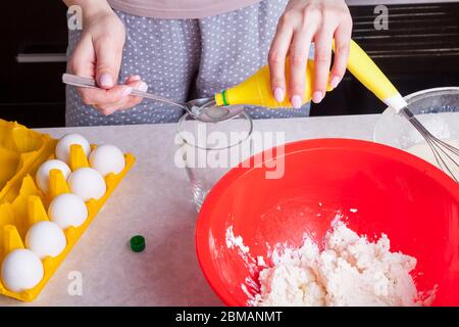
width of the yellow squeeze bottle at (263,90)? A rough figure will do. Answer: Width-wise, the yellow squeeze bottle at (263,90) comes in at 41 millimetres.
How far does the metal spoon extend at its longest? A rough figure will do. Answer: Along its longest axis, the metal spoon measures 196 millimetres.
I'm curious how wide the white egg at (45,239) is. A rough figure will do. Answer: The breadth of the white egg at (45,239) is about 43 millimetres.
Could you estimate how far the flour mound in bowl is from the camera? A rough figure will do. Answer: The camera sees the flour mound in bowl at a depth of 912 millimetres.
